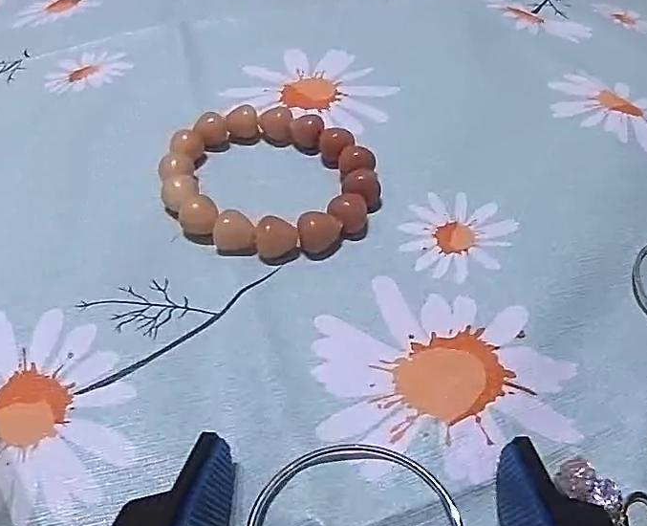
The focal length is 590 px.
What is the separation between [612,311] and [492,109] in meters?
0.101

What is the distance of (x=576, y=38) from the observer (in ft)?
0.890

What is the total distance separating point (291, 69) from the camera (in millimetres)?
237

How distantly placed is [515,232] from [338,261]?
5.4 centimetres

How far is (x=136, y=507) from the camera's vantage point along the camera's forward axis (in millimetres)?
89

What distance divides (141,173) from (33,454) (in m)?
0.101

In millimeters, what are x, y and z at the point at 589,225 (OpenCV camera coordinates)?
(83, -13, 172)

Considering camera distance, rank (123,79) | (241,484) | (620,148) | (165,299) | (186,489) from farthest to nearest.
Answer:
1. (123,79)
2. (620,148)
3. (165,299)
4. (241,484)
5. (186,489)

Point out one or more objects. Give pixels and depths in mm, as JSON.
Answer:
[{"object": "daisy cloth", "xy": [460, 14], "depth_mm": 282}]

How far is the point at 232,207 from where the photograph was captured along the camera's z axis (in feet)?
0.582

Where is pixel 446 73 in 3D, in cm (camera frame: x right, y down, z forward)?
(5.1, -8.1, 23.6)

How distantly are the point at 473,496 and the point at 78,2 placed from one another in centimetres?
34.3

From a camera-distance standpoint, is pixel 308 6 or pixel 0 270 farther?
pixel 308 6

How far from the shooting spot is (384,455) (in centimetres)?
12.1

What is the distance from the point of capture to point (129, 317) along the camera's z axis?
5.77 inches

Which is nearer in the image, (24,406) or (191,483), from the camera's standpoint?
(191,483)

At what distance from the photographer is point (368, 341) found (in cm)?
14.2

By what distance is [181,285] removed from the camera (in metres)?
0.155
